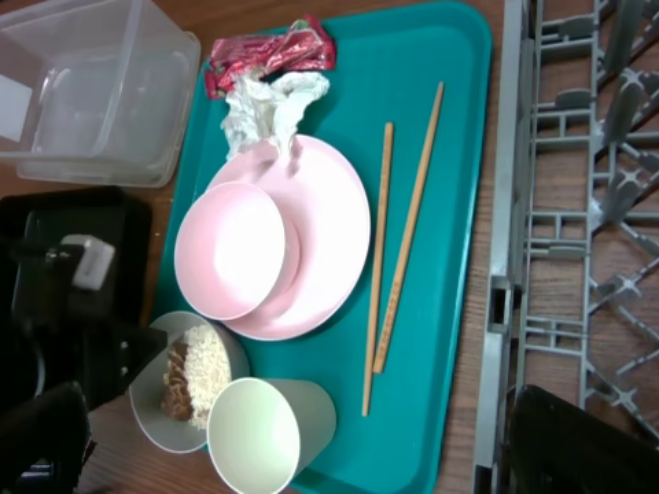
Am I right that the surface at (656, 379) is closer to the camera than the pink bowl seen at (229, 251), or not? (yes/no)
yes
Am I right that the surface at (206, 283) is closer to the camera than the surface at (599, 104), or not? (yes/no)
no
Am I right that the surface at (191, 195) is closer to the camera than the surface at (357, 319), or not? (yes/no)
no
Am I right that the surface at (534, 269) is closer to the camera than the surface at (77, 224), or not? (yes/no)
yes
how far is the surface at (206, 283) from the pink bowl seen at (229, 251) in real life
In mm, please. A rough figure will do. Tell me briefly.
roughly 38 millimeters
